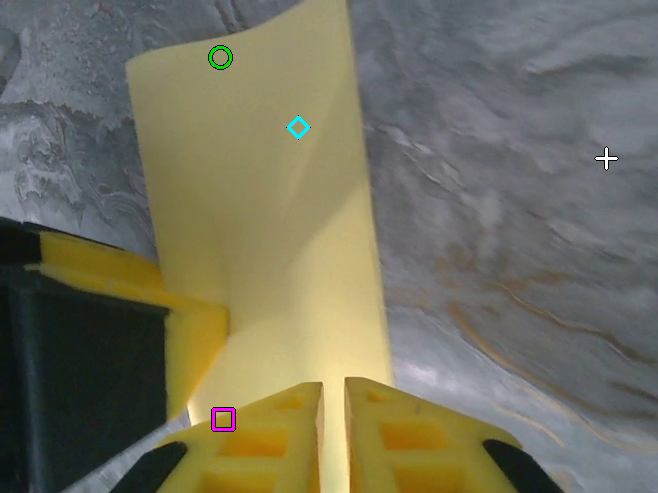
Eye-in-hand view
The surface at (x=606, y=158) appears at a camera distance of three inches.
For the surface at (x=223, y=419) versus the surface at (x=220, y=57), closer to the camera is the surface at (x=223, y=419).
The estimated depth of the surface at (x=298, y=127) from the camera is five inches.
